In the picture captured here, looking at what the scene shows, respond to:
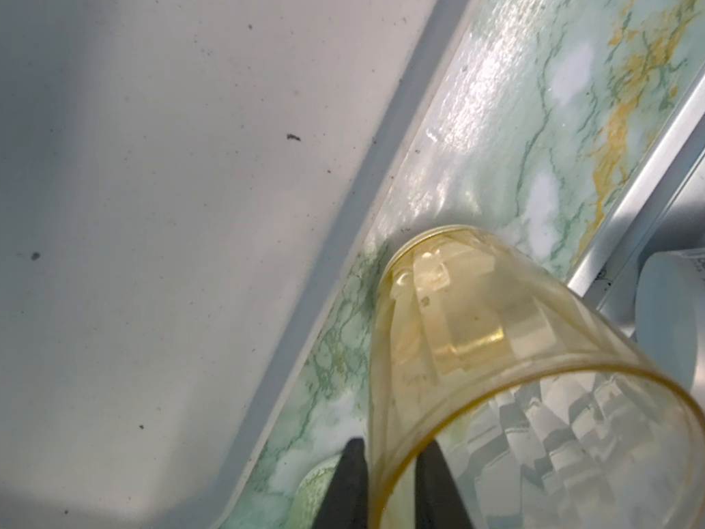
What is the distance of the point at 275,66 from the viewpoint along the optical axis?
12.3 cm

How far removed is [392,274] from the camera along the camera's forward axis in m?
0.150

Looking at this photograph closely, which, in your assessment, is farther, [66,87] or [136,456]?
[136,456]

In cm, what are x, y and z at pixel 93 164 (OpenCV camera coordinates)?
(-7.2, -2.8, 13.4)

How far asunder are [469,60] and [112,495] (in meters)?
0.193

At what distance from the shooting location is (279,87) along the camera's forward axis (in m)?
0.126

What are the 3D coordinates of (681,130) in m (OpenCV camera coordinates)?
(0.112, -0.043, 0.143)

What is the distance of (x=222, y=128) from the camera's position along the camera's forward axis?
5.15 inches

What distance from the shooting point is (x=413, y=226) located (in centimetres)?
15.2

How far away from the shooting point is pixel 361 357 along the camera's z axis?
175 millimetres

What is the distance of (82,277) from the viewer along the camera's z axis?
5.88 inches

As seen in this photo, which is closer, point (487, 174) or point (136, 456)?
point (487, 174)

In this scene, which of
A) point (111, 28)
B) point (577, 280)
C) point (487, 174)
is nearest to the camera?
point (111, 28)

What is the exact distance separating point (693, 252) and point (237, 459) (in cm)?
17.1

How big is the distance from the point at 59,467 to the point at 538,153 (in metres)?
0.196

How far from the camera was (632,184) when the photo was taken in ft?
0.494

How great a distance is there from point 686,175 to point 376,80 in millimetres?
116

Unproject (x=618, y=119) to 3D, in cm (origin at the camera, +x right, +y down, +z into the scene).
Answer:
(8.8, -4.5, 14.0)

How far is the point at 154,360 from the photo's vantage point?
16.5cm

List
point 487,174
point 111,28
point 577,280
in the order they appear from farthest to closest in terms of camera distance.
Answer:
point 577,280, point 487,174, point 111,28

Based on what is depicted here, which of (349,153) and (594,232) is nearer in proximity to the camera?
(349,153)
